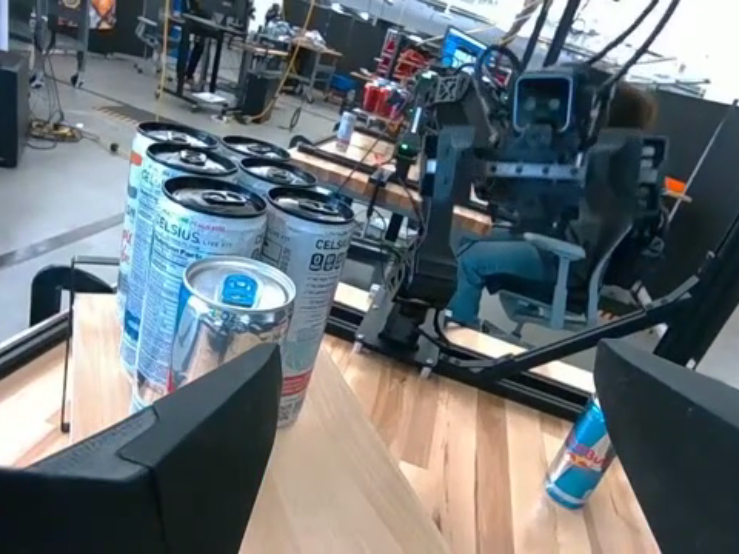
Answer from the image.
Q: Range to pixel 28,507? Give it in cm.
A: 4.3 centimetres
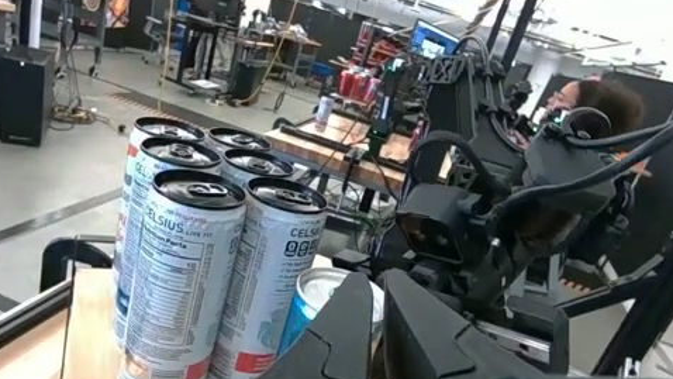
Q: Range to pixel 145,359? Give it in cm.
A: 26.5 centimetres
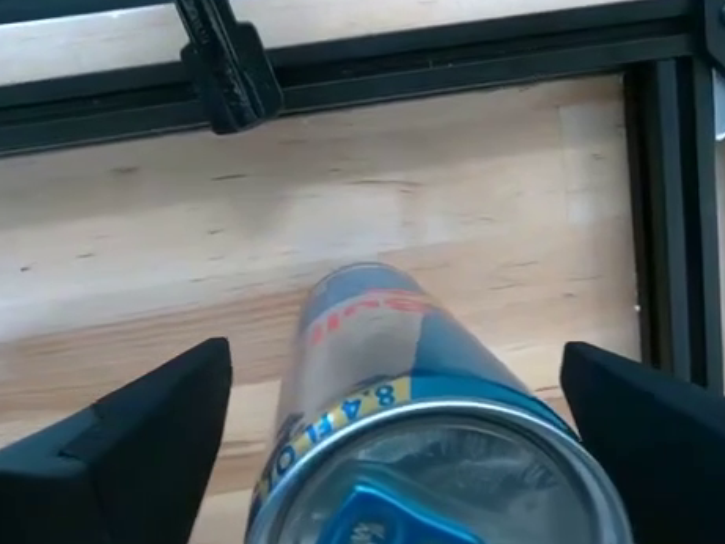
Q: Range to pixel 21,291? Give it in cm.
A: 18.7 centimetres
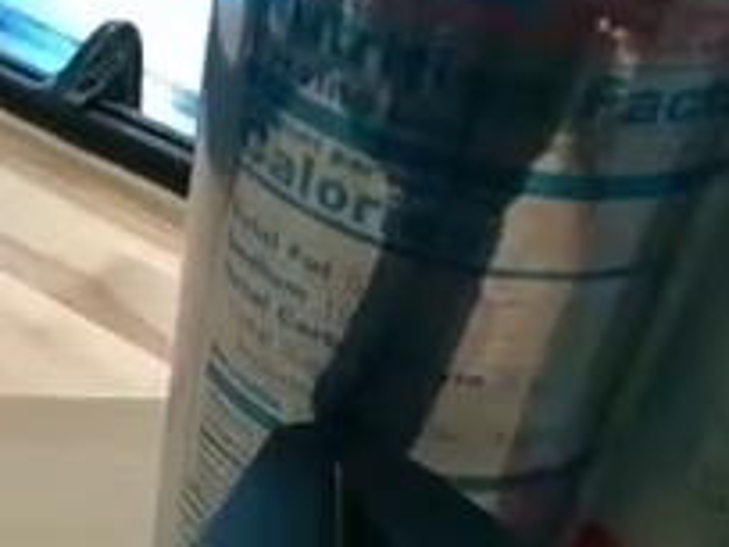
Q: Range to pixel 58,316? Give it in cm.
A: 45.4 centimetres
